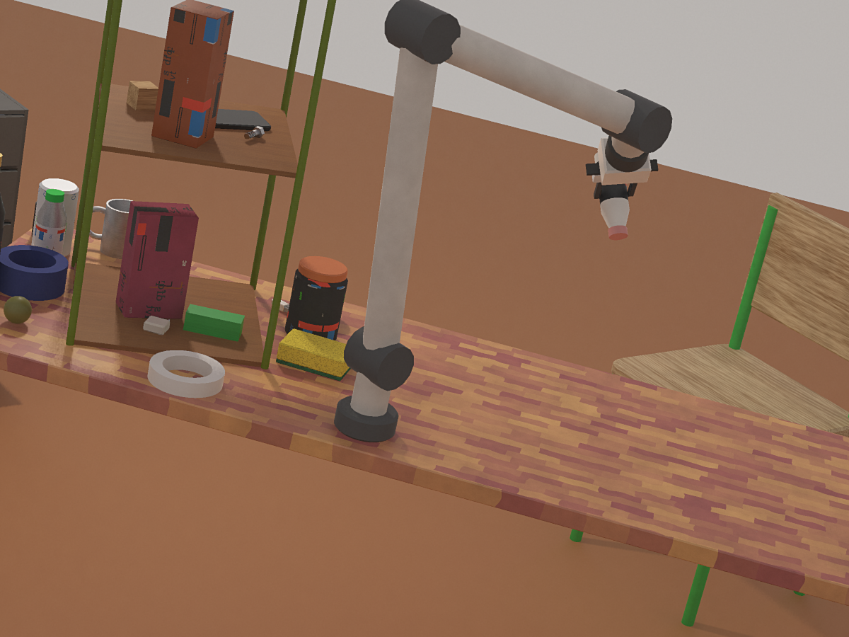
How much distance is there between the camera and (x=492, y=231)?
6.40 meters

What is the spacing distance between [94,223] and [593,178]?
10.116ft

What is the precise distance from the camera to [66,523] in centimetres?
409.5

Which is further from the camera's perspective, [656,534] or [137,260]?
[137,260]

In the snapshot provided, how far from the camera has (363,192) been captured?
650.8 cm

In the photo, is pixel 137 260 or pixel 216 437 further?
pixel 216 437

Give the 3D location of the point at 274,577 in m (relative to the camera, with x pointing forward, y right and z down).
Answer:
(4.062, -0.320, 0.551)

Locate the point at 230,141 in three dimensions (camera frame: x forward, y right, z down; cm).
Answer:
(293.1, -29.9, -27.1)

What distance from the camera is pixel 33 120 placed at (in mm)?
6517

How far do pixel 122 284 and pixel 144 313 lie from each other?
0.06m

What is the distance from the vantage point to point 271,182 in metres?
3.19

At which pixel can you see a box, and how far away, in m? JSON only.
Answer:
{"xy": [192, 73], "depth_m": 2.830}

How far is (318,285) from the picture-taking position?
3046 mm

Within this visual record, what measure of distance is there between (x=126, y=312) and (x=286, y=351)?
0.27m

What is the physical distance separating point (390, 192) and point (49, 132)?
3.99 m

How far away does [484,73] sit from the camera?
2.62 meters

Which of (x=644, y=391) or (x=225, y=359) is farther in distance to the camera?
(x=644, y=391)

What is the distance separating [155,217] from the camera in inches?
117.03
